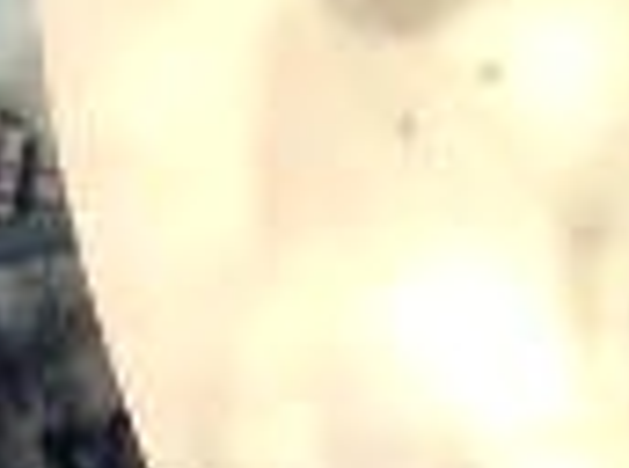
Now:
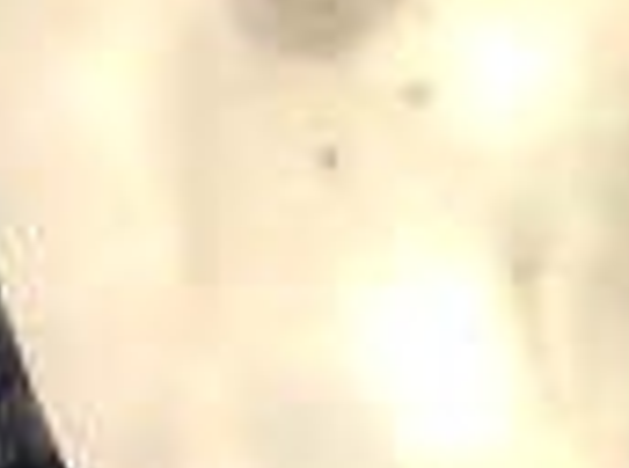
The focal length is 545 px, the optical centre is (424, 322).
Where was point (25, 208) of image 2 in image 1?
[105, 163]
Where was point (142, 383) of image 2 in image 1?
[210, 337]
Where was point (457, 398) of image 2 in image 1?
[513, 361]
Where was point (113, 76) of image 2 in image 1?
[199, 46]
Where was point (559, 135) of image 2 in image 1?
[623, 116]
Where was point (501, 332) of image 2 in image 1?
[559, 299]
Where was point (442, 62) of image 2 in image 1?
[515, 44]
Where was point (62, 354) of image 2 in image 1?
[132, 307]
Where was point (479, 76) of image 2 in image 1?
[550, 58]
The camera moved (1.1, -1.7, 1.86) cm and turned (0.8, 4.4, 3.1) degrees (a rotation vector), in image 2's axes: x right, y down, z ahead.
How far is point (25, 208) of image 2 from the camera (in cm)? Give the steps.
Same point in image 1: (105, 163)
Lens distortion: too large to triangulate
Estimated depth ≈ 34.5 cm
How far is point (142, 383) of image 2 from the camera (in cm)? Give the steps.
Same point in image 1: (210, 337)
Lens distortion: too large to triangulate
Estimated depth ≈ 34.9 cm
